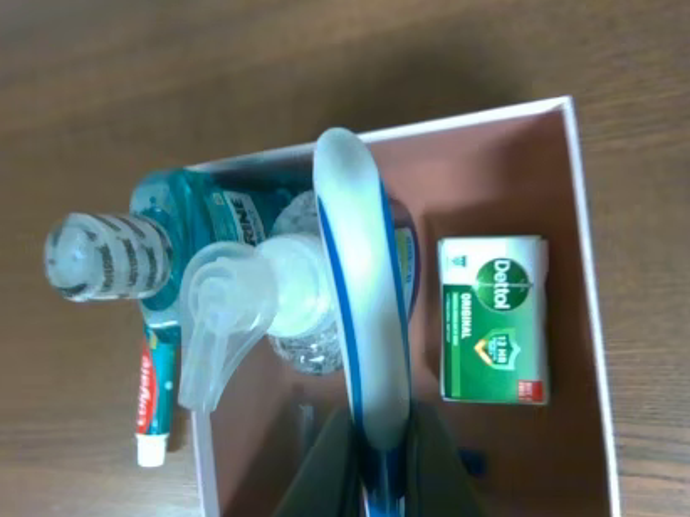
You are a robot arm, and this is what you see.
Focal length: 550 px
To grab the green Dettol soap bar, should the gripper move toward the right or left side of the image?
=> right
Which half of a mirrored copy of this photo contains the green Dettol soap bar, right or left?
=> left
